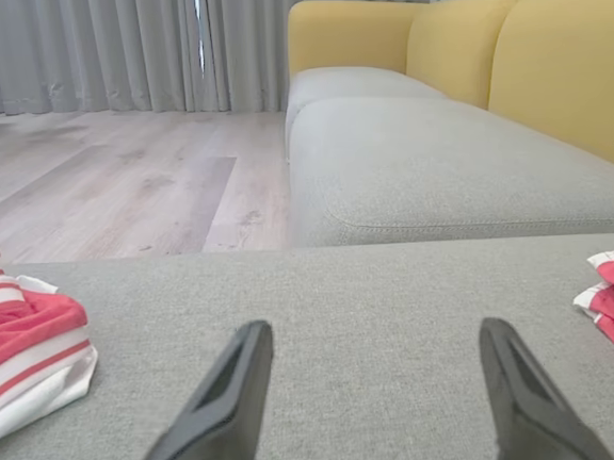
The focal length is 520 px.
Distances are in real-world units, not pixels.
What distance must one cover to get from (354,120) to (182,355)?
36.66 inches

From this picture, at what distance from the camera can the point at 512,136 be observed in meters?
1.008

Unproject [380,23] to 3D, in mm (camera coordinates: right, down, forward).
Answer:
(383, -1050, 2770)

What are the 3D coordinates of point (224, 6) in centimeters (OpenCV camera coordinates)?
(-51.3, -142.7, 361.7)

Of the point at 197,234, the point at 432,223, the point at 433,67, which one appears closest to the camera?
the point at 432,223

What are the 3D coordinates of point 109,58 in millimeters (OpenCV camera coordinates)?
(-1266, -1106, 3697)

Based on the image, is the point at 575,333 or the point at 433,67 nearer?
the point at 575,333

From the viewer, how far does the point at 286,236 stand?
155.2 cm

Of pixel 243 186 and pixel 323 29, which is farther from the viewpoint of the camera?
pixel 323 29

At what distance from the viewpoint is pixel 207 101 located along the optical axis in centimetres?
380.3

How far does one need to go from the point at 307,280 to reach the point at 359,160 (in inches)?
19.15

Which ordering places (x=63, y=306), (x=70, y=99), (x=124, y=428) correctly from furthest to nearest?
1. (x=70, y=99)
2. (x=63, y=306)
3. (x=124, y=428)

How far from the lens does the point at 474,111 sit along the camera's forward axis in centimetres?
140.1

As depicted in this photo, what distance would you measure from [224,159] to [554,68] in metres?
1.569

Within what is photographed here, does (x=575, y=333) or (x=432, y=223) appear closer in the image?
(x=575, y=333)

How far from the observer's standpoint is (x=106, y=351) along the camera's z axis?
305mm

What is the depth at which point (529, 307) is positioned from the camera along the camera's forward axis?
32.6cm

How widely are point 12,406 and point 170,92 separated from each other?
12.288 ft

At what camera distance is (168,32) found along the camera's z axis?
11.983 ft

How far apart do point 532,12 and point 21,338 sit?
148.5cm

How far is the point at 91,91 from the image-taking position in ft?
12.326

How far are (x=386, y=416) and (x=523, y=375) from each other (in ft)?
0.558

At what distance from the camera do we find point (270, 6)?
142.53 inches
